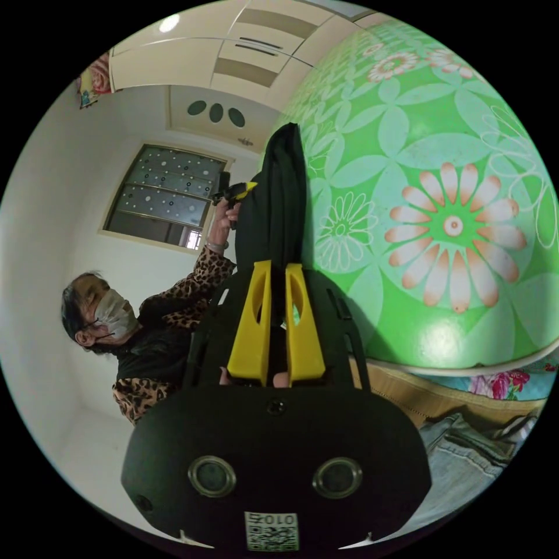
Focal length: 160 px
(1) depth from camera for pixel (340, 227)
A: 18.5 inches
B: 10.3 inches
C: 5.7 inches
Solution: C: 5.7 inches
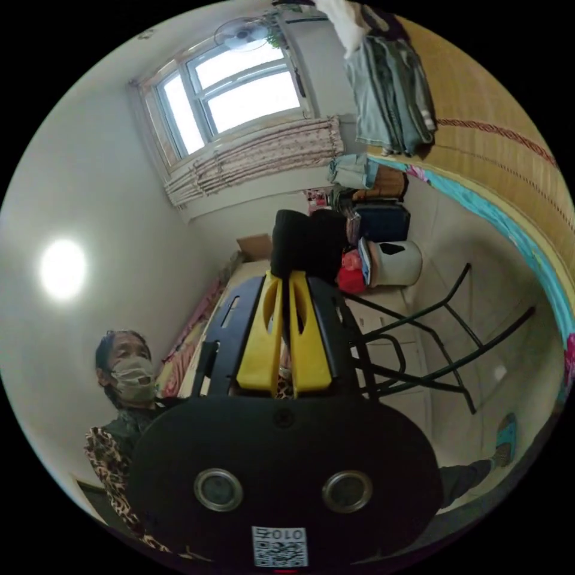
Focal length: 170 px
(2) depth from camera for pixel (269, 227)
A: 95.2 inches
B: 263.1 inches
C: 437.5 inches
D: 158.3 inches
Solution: A: 95.2 inches
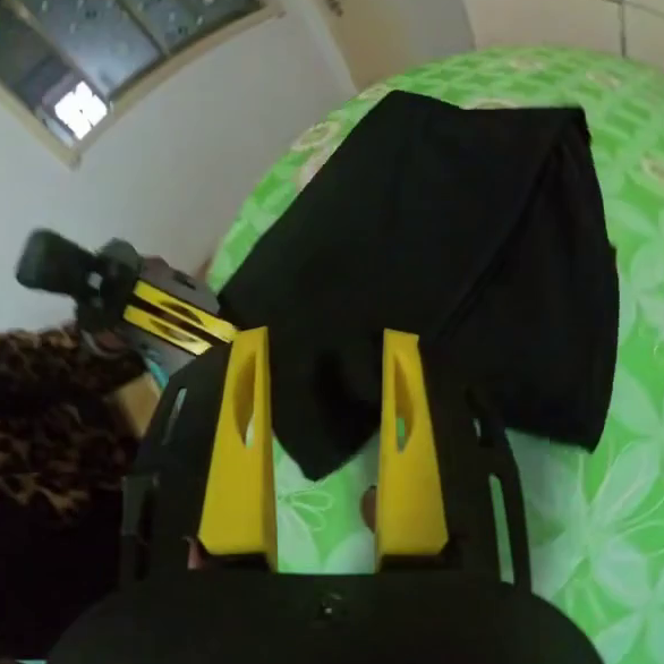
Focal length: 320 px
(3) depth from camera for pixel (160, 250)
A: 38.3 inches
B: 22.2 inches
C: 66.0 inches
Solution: C: 66.0 inches
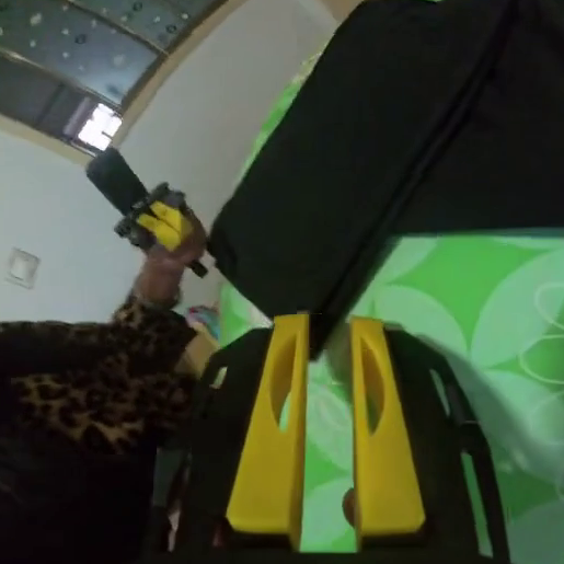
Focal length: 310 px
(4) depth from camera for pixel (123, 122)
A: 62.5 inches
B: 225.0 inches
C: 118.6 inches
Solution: A: 62.5 inches
